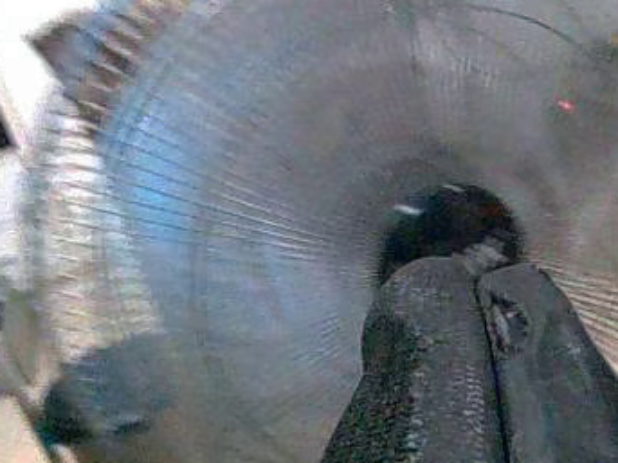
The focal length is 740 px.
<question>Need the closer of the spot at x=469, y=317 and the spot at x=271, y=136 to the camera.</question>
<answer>the spot at x=469, y=317</answer>
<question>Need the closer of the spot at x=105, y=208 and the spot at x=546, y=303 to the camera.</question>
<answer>the spot at x=546, y=303</answer>
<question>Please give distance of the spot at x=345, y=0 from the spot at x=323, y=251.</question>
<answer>roughly 128 millimeters</answer>
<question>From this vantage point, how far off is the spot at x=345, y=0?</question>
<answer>roughly 371 millimeters</answer>
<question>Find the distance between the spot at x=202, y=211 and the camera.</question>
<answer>roughly 364 millimeters</answer>
